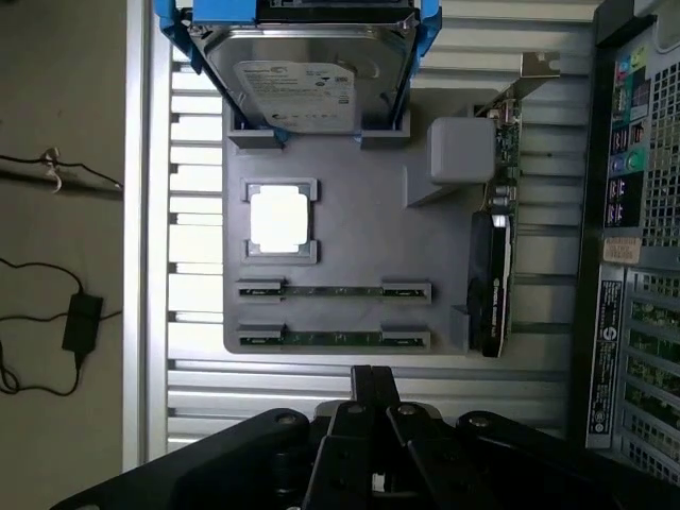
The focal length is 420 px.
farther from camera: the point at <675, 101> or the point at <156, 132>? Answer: The point at <156, 132> lies farther out.
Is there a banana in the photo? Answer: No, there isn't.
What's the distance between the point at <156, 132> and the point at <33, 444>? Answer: My estimate is 140.5 centimeters.
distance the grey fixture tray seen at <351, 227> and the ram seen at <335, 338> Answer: Around 8.5 centimeters, point to point.
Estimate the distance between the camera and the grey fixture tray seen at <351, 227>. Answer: 32.3 centimeters or so.
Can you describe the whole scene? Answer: A grey fixture holding a hard drive, a square chip, two memory sticks and a circuit card sits on a slatted metal surface. A computer case with ports and vents stands along the right side, and black cables lie on the floor to the left. A black robotic gripper reaches in from the bottom.
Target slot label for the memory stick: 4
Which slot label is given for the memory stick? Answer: The memory stick's slot label is 4.
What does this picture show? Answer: An overhead view of computer parts held in a grey fixture on a ridged metal surface, with a black gripper at the bottom edge.
